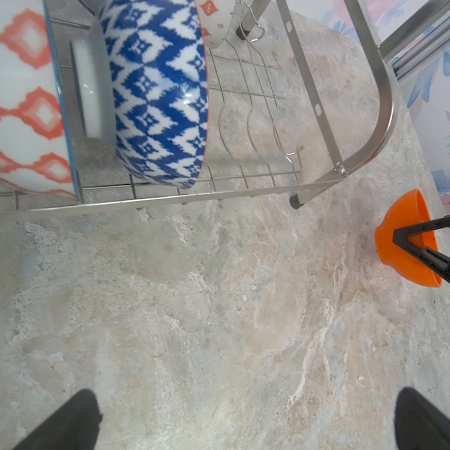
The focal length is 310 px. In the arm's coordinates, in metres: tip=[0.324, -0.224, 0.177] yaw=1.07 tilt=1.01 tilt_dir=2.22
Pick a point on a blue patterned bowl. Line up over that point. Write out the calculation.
Blue patterned bowl: pixel (139, 57)
Spot straight below the gripper: (125, 384)
Error right in the picture ~ -0.046 m (measured parallel to the ground, though from here the point appears right of the landing spot)
Error up in the picture ~ 0.133 m
Picture right, in the arm's axes = (cos(yaw), sin(yaw)) = (cos(1.07), sin(1.07)) = (0.480, 0.877)
Picture up, in the arm's axes = (-sin(yaw), cos(yaw)) = (-0.877, 0.480)
Move = error right * picture right + error up * picture up = -0.046 * (0.480, 0.877) + 0.133 * (-0.877, 0.480) = (-0.139, 0.023) m
Goal = tip + move = (0.324, -0.224) + (-0.139, 0.023) = (0.185, -0.201) m
Length of the move = sqrt((-0.139)**2 + 0.023**2) = 0.141 m
Already lined up (within 0.02 m)? 0.141 >= 0.02, so no
